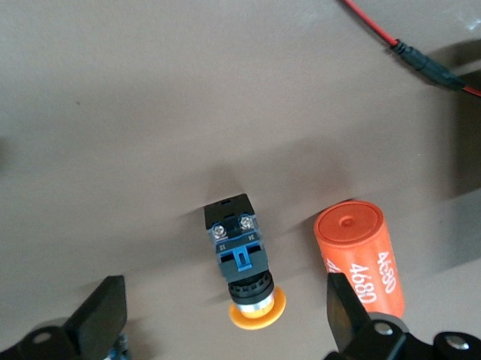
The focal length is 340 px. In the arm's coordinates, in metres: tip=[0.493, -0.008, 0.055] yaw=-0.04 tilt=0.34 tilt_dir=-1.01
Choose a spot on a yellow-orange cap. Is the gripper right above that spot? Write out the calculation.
Yellow-orange cap: pixel (260, 319)
Where the gripper would land: (220, 240)
Gap right in the picture ≈ 0.022 m
Gap up in the picture ≈ -0.061 m
Picture right, in the arm's axes = (cos(yaw), sin(yaw)) = (cos(-0.04), sin(-0.04)) = (0.999, -0.040)
Picture up, in the arm's axes = (-sin(yaw), cos(yaw)) = (0.040, 0.999)
Move = gap right × picture right + gap up × picture up = 0.022 × (0.999, -0.040) + (-0.061) × (0.040, 0.999) = (0.020, -0.062) m
New position = tip + move = (0.493, -0.008) + (0.020, -0.062) = (0.513, -0.070) m
Distance to move = √(0.020² + (-0.062)²) = 0.065 m
Lined up (within 0.02 m)? 0.065 ≥ 0.02, so no
